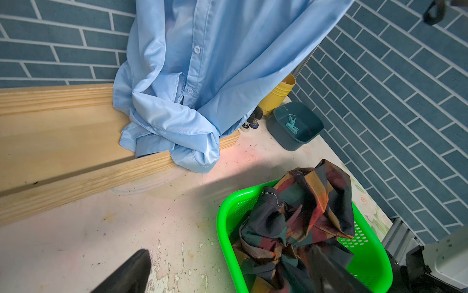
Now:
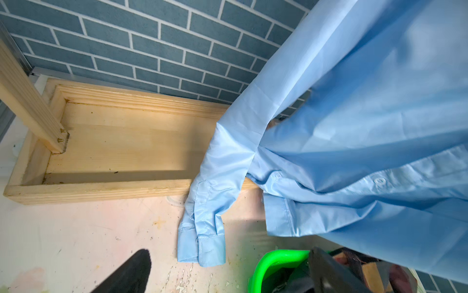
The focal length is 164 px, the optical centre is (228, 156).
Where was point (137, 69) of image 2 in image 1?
[27, 65]
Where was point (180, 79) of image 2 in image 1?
[91, 66]
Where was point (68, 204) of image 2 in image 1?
out of view
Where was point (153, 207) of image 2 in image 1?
[98, 204]
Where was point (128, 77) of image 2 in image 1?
[20, 77]
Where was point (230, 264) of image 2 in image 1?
[199, 227]
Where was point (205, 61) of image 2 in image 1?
[111, 37]
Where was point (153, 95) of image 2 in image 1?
[58, 88]
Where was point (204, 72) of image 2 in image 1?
[116, 52]
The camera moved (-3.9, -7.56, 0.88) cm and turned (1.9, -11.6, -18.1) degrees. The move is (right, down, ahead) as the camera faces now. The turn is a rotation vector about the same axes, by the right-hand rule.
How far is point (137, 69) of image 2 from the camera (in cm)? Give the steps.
Match in image 1: (27, 65)
Lens distortion: small, but non-square pixels can throw off triangulation
Estimated depth ≈ 41.3 cm
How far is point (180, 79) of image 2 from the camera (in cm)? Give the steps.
Match in image 1: (91, 66)
Lens distortion: small, but non-square pixels can throw off triangulation
Estimated depth ≈ 45.7 cm
